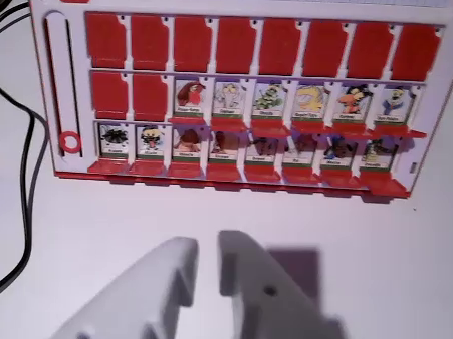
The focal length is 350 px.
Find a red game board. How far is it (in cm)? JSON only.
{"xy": [45, 75], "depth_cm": 27.1}
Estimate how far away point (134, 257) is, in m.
0.296
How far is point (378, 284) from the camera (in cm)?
28.2
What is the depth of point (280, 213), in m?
0.303
